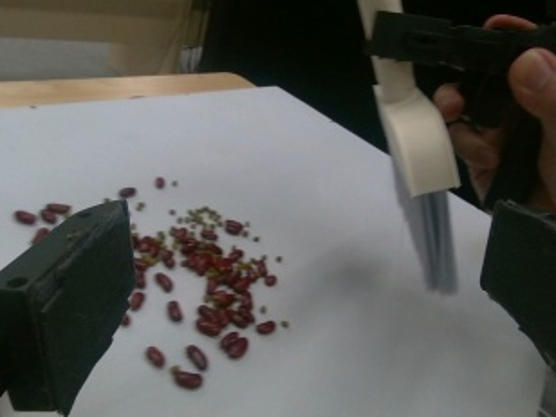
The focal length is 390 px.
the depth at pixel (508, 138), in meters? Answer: 0.246 meters
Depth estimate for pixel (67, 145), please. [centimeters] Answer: 35.8 centimeters
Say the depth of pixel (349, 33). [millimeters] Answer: 1057 millimeters
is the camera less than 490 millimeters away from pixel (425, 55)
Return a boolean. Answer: True
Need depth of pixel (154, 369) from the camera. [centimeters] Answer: 21.7 centimeters
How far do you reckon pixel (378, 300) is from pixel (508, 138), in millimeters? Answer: 154 millimeters
